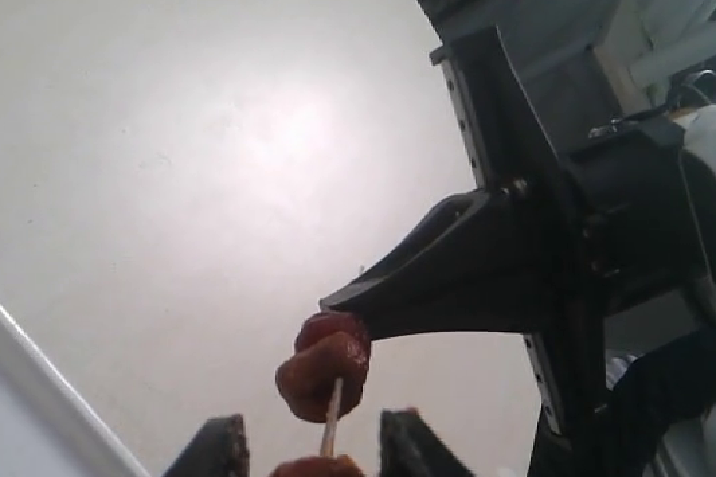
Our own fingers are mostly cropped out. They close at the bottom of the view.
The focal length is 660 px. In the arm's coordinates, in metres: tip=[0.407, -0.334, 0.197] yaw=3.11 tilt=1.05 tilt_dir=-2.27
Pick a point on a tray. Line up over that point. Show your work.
Tray: pixel (2, 476)
Where the gripper would land: (312, 461)
Offset right in the image ~ 0.038 m (measured parallel to the ground, though from here the point appears left of the landing spot)
Offset up in the image ~ 0.017 m (measured parallel to the ground, though from here the point appears below the landing spot)
Image right, in the arm's axes = (cos(yaw), sin(yaw)) = (cos(3.11), sin(3.11)) = (-1.000, 0.032)
Image up, in the arm's axes = (-sin(yaw), cos(yaw)) = (-0.032, -1.000)
Move = offset right * image right + offset up * image up = 0.038 * (-1.000, 0.032) + 0.017 * (-0.032, -1.000) = (-0.039, -0.016) m
Goal = tip + move = (0.407, -0.334) + (-0.039, -0.016) = (0.368, -0.350) m
Distance to move = sqrt((-0.039)**2 + (-0.016)**2) = 0.042 m
Lined up already (within 0.02 m)? 0.042 >= 0.02, so no
